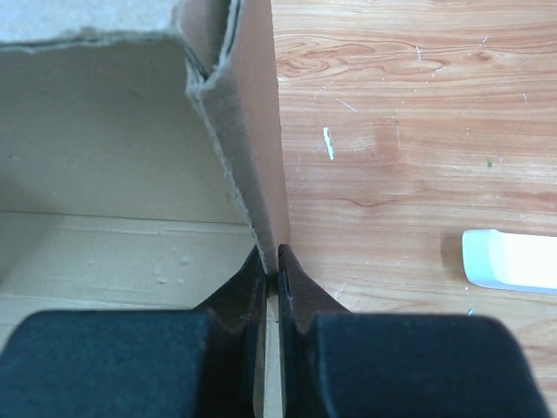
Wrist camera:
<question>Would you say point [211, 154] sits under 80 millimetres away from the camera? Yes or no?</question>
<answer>no</answer>
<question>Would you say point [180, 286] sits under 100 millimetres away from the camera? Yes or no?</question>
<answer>no</answer>
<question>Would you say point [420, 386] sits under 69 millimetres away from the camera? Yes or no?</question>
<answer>yes</answer>
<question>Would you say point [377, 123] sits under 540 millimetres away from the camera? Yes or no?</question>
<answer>yes</answer>
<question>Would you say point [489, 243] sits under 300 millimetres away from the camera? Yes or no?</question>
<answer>yes</answer>
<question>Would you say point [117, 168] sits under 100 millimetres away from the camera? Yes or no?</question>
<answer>no</answer>
